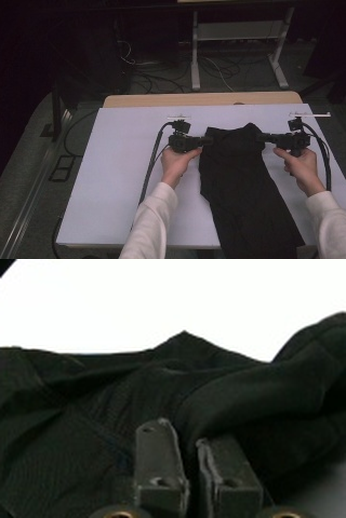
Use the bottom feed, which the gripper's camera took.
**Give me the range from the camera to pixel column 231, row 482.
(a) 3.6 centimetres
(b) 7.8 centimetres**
b

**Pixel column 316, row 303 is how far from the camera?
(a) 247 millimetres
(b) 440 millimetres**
a

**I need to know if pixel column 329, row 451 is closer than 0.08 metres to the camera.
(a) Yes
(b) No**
b

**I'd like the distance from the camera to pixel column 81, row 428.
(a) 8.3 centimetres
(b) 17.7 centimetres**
b

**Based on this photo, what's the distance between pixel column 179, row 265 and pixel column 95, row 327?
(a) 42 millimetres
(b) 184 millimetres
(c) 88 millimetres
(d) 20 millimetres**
c

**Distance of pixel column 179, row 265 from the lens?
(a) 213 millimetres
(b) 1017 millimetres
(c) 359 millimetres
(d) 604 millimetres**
c

